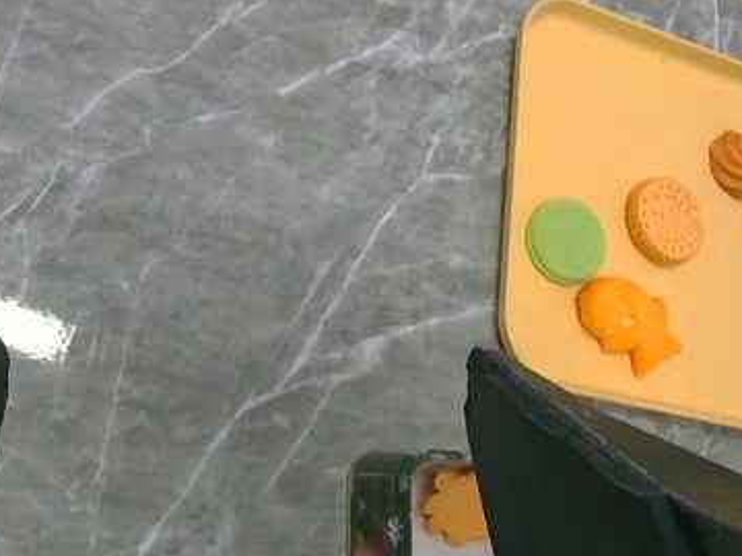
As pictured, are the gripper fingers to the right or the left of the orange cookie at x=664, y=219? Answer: left
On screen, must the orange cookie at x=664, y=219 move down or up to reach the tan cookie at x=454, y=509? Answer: down
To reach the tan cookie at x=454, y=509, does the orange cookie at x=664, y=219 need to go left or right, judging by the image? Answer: left
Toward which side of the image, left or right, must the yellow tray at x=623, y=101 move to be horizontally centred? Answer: left
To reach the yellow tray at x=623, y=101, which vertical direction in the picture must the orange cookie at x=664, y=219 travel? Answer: up
